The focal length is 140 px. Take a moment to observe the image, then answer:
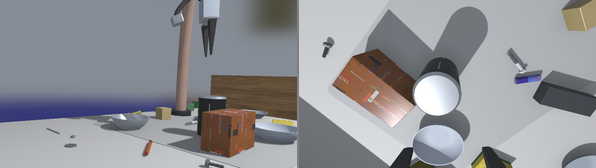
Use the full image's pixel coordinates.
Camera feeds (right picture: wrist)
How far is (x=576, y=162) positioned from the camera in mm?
401

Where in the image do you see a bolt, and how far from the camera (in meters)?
[517, 63], 0.294 meters

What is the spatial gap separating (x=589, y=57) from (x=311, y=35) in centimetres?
56.7

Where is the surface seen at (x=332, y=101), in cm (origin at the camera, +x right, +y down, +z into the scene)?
(-27.8, 4.2, 34.9)

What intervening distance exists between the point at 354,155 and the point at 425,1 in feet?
1.455

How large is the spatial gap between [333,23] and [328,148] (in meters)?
0.343

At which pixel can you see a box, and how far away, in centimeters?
(377, 86), 23.8 centimeters

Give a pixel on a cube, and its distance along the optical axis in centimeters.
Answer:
(580,15), 23.3 centimeters

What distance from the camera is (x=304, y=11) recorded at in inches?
10.87

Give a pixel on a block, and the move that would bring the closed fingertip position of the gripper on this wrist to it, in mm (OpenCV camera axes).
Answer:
(565, 99), offset (244, -17, 191)

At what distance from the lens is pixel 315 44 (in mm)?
299

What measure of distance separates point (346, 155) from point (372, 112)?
270 mm

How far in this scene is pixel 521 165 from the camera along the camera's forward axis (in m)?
0.415

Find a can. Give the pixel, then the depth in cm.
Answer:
(438,87), 20.9 cm

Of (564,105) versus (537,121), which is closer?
(564,105)

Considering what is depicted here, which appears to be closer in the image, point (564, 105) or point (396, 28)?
point (396, 28)

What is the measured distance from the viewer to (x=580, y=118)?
1.155 ft

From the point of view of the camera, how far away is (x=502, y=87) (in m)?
0.325

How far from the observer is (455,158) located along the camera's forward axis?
364 mm

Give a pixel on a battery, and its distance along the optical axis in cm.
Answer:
(527,79), 30.2 cm

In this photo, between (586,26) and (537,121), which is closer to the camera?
(586,26)

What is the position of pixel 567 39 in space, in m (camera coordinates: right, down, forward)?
(0.237, -0.088, 0.284)

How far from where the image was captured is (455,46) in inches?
11.56
